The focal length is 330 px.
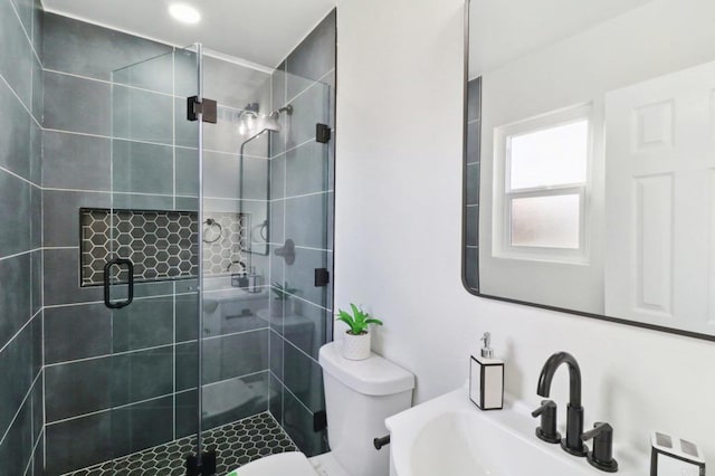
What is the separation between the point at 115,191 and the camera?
5.86 ft

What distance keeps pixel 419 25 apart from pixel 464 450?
1.33 metres

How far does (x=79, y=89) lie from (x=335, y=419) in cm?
213

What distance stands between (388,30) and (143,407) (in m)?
2.19

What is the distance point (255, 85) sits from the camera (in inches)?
73.9

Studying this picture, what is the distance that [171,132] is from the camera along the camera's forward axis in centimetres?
163

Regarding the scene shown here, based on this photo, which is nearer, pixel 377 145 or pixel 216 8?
pixel 377 145

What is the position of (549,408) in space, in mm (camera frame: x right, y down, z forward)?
(406, 361, 689)

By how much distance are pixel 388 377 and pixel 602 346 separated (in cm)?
64

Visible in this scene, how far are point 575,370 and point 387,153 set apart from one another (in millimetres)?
946

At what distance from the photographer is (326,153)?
5.69 ft

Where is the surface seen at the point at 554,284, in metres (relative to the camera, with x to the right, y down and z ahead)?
(0.48, 0.11, 0.78)

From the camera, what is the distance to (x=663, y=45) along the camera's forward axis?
2.04 feet

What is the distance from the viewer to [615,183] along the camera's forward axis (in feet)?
2.22

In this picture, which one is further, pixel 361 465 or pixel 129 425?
pixel 129 425

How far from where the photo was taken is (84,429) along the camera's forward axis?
1.79 meters

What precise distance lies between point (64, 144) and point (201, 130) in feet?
2.70

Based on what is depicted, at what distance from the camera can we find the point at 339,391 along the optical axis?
1216mm

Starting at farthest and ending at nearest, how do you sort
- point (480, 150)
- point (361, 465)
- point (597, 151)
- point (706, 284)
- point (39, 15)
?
point (39, 15)
point (361, 465)
point (480, 150)
point (597, 151)
point (706, 284)

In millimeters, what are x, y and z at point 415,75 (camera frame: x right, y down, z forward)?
(208, -587, 1176)

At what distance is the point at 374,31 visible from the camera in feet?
4.55

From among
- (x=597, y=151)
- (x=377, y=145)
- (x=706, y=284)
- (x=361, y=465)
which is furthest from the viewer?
(x=377, y=145)
